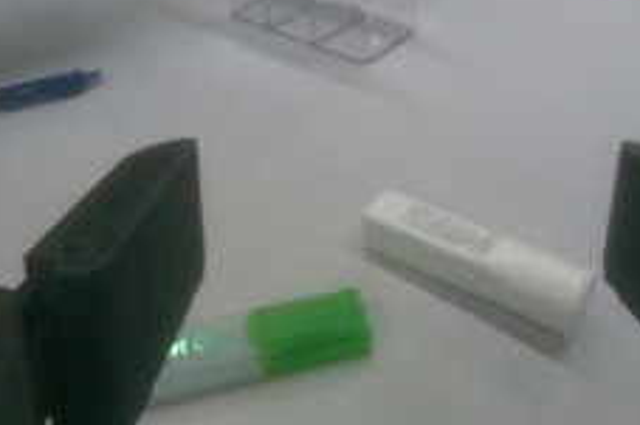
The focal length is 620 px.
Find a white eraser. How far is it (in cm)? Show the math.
Pixel: (508, 274)
Opposite edges: (363, 218), (586, 308)
Apparent span = sqrt((586 - 363)^2 + (308 - 218)^2) = 240 px
Physical span: about 8.8 cm
Distance = focal length * physical span / apparent span = 620 * 8.8 / 240 = 22.7 cm
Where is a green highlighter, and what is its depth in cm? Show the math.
Pixel: (297, 336)
Opposite edges: (248, 313), (263, 378)
Apparent span = sqrt((263 - 248)^2 + (378 - 313)^2) = 67 px
Physical span: about 2.2 cm
Distance = focal length * physical span / apparent span = 620 * 2.2 / 67 = 20.4 cm
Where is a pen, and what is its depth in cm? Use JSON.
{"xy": [18, 97], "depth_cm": 35.1}
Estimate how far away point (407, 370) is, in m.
0.21
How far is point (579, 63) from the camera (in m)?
0.37
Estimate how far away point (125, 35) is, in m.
0.42
